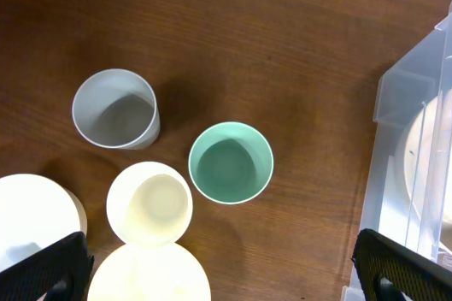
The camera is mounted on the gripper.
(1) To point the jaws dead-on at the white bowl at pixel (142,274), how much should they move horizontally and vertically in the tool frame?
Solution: Left 9.4 cm, then down 19.7 cm.
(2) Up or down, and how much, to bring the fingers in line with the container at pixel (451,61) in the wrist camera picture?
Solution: Up 3.9 cm.
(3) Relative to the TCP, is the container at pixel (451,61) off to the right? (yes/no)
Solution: Yes.
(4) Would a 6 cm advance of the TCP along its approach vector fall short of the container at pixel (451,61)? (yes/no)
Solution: Yes.
